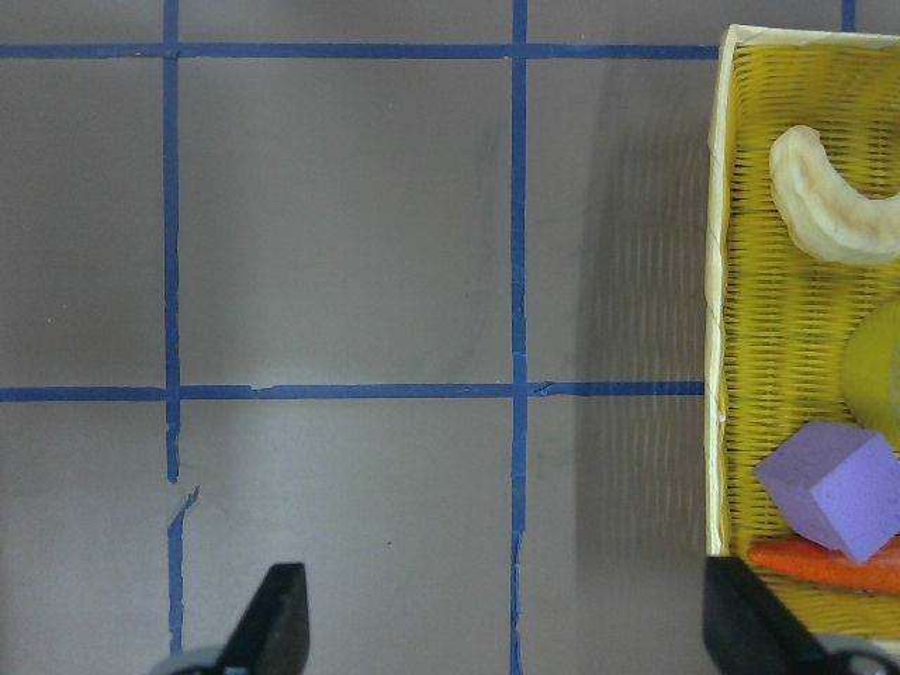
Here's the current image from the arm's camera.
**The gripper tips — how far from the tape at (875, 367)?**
38.1 cm

